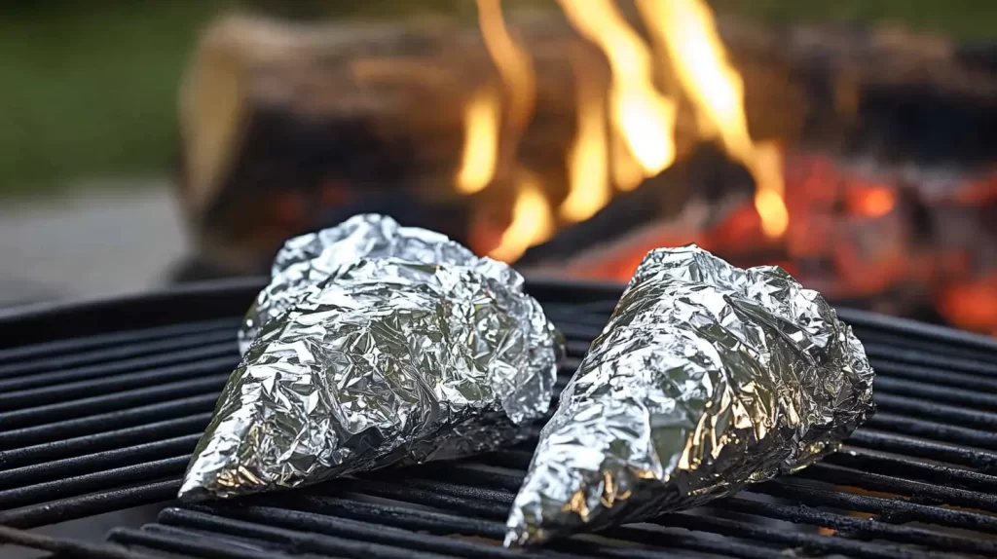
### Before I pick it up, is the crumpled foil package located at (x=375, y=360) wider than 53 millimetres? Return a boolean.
True

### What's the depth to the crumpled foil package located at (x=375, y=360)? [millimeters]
Approx. 534 millimetres.

